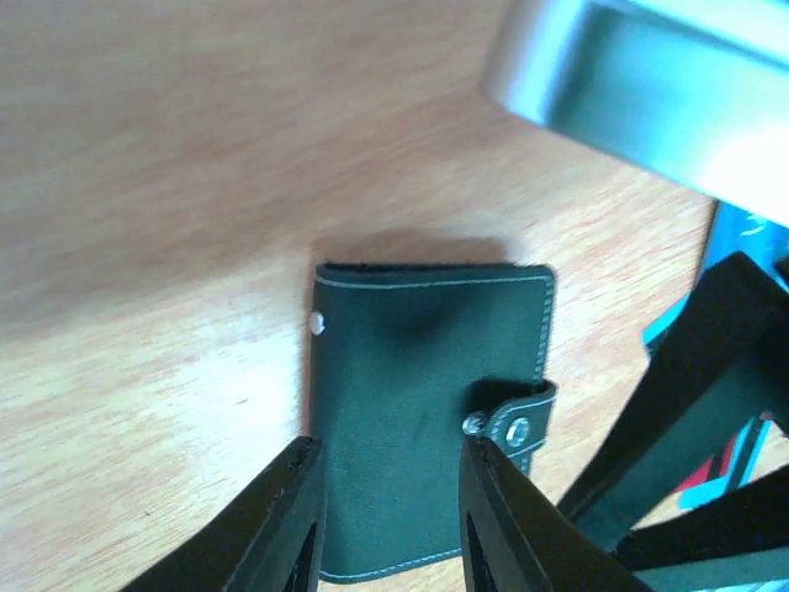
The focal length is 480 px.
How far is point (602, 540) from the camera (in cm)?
10.4
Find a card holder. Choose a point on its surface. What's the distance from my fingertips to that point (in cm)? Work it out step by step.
Where the fingertips would meet: at (393, 463), depth ≈ 9.5 cm
Card holder: at (428, 352), depth ≈ 14.8 cm
Ahead = object depth - fingertip depth = 14.8 - 9.5 = 5.3 cm
Right of the fingertips ≈ 1.1 cm
Down from the fingertips ≈ -1.6 cm
Straight-line distance = sqrt(ahead^2 + right^2 + down^2) = sqrt(5.3^2 + 1.1^2 + (-1.6)^2) = 5.6 cm
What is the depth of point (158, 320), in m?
0.130
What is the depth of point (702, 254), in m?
0.204
